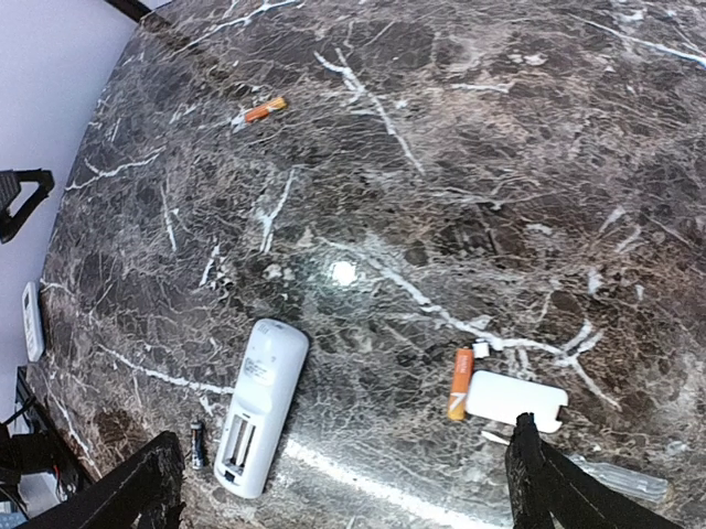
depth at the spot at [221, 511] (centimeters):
27.0
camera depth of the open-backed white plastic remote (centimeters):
24.6
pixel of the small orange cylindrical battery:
[265, 109]
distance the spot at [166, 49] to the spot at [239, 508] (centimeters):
57.3
